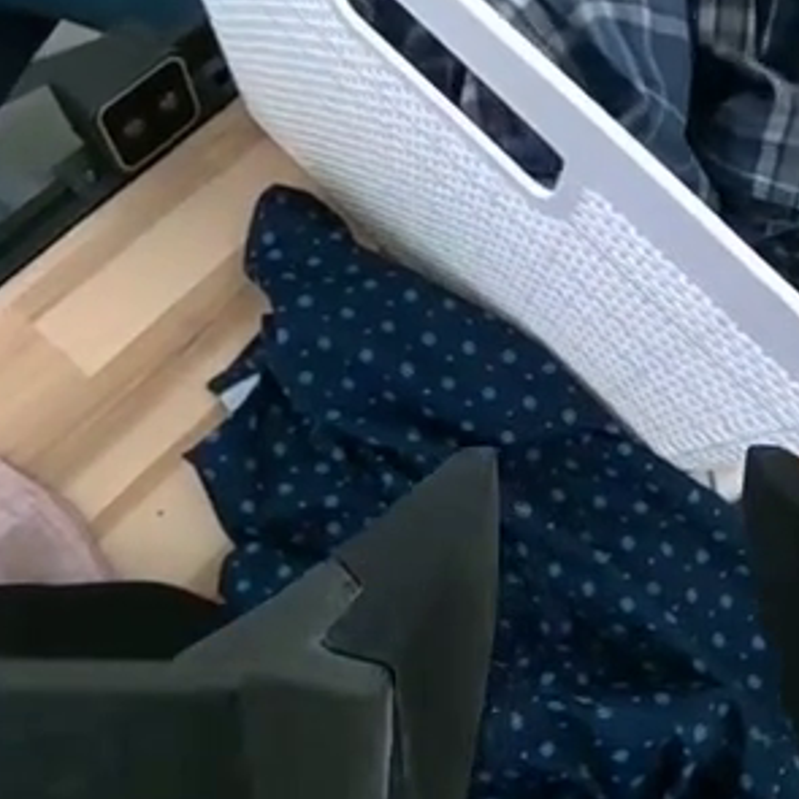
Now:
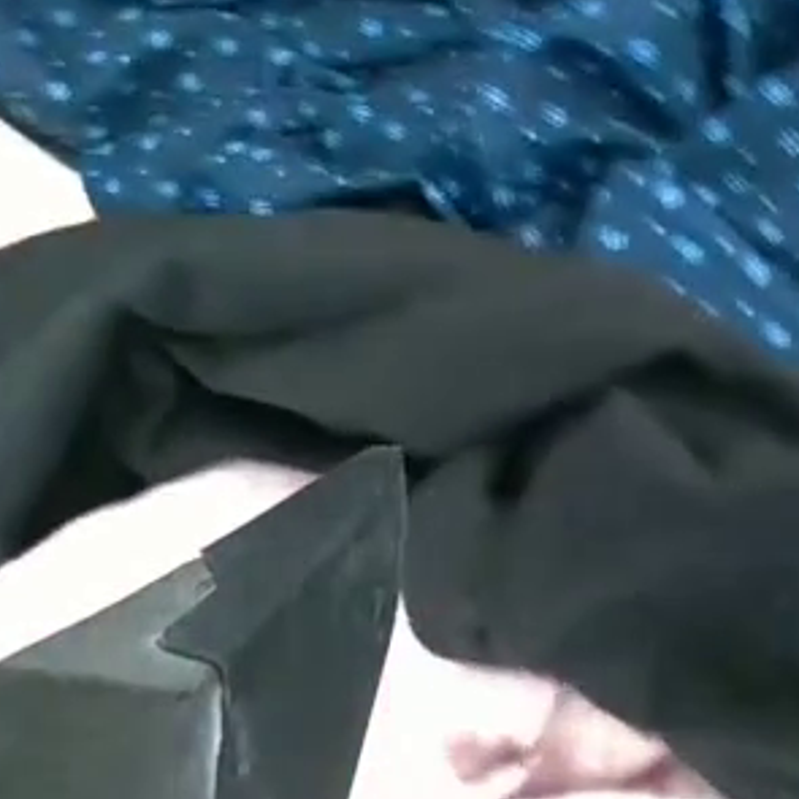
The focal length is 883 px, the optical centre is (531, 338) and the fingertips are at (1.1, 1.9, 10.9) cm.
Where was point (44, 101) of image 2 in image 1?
[234, 509]
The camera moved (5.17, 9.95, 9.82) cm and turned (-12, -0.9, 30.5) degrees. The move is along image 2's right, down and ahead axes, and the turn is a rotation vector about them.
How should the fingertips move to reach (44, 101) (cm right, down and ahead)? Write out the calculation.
Match in image 1: (234, 509)
Lens distortion: small
Without the rotation = (234, 509) rotated by (12, 0.9, -30.5) degrees = (334, 448)
Disparity in y = 448 - 101 = 347 px
Pixels from centre = 448 - 338 = 110 px
Depth = (focal length * move down - pixels from centre * move ahead) / disparity = (883 * 9.95 - 110 * 9.82) / 347 = (8785.85 - 1080.2) / 347 = 7705.65 / 347 = 22.2 cm
Right of the camera: about -12.4 cm
Down from the camera: about -6.0 cm
From the fingertips = (right, down, depth) - fingertips = (-12.4, -6.0, 22.2) - (1.1, 1.9, 10.9) = (-13.5, -7.9, 11.3) cm
Is that point where the fingertips would close? no
